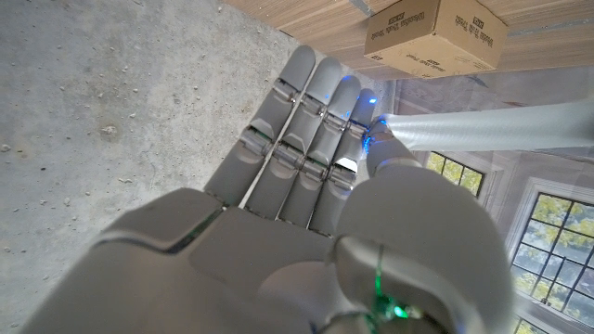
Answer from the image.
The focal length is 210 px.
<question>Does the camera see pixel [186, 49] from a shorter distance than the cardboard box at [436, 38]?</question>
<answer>no</answer>
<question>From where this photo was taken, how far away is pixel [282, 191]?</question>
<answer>10.8 centimeters</answer>
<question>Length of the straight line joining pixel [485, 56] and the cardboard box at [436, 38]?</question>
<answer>13.0 centimeters</answer>
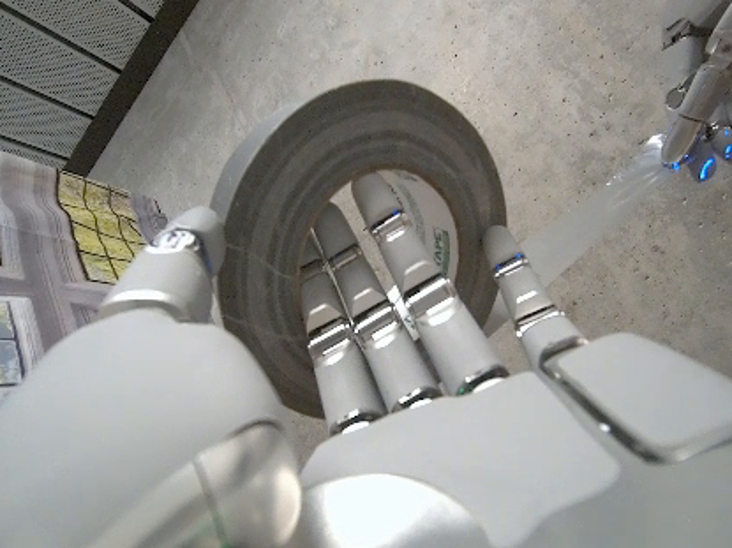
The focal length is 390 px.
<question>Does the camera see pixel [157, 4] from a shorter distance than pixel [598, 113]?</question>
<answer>no</answer>
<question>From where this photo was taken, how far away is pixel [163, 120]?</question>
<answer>133.7 centimeters</answer>
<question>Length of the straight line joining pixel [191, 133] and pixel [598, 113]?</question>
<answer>110.7 centimeters</answer>
